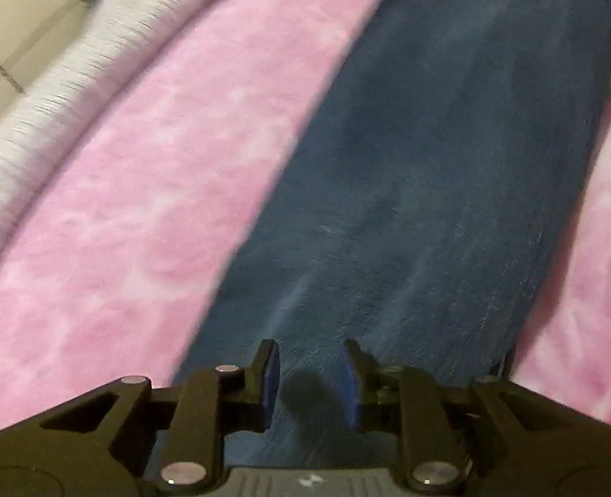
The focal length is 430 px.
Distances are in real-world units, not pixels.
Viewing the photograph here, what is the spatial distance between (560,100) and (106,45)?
83.9 centimetres

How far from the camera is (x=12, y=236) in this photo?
1.972 ft

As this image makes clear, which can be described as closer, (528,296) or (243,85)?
(528,296)

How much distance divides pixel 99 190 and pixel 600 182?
58.8 centimetres

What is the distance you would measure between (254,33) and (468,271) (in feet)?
1.870

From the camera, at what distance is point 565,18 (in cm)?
26.1

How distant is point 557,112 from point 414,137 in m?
0.098

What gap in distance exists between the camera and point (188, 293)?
0.331 metres

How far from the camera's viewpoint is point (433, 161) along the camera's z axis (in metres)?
0.256

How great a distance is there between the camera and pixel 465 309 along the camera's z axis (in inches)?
7.63

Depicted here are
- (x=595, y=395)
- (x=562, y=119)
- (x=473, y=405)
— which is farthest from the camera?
(x=562, y=119)

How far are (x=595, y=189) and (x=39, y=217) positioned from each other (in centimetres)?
74.6

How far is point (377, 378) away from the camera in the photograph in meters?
0.109

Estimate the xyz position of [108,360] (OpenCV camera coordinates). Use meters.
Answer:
(-0.172, 0.096, 0.338)

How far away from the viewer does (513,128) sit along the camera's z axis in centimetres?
23.8

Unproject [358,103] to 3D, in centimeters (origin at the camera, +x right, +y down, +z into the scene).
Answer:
(4.1, -11.3, 32.1)

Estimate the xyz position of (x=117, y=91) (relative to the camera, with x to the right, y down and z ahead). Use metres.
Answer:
(-0.353, -0.294, 0.716)

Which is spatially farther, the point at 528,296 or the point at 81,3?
the point at 81,3

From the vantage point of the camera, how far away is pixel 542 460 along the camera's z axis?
0.189ft

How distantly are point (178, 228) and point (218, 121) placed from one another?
162 mm

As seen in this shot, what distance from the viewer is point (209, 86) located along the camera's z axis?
572mm

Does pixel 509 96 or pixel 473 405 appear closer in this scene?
pixel 473 405

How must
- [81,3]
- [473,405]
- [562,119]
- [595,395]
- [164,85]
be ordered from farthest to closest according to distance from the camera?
[81,3]
[164,85]
[562,119]
[595,395]
[473,405]
